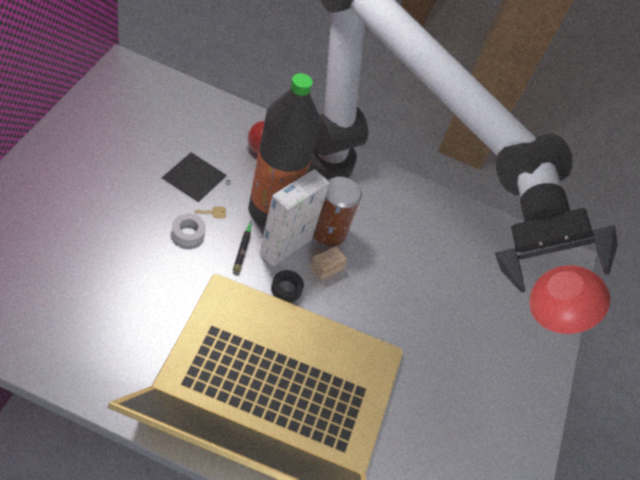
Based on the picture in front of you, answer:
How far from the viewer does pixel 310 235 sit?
4.240 ft

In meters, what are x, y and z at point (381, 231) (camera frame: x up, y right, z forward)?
(0.016, 0.113, 1.357)

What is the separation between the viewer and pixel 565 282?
93.8 centimetres

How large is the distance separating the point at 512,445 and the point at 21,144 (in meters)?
0.98

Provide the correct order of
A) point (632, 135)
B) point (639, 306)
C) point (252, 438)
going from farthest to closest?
1. point (632, 135)
2. point (639, 306)
3. point (252, 438)

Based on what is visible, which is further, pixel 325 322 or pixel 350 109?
pixel 350 109

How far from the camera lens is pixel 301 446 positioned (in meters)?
1.07

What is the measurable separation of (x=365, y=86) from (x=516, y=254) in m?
1.81

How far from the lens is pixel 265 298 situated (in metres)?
1.21

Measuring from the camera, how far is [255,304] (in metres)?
1.20

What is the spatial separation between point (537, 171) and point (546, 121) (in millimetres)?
1853

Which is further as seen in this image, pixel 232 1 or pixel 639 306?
pixel 232 1

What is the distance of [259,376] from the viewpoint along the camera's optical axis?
1124 millimetres

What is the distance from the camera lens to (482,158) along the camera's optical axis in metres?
2.52

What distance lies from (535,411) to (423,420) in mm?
195

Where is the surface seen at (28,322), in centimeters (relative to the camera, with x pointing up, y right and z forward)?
(-12.5, -44.2, 111.6)

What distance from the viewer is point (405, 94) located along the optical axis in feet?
8.94

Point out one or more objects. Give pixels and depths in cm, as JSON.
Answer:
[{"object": "marker", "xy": [242, 249], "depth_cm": 125.6}]
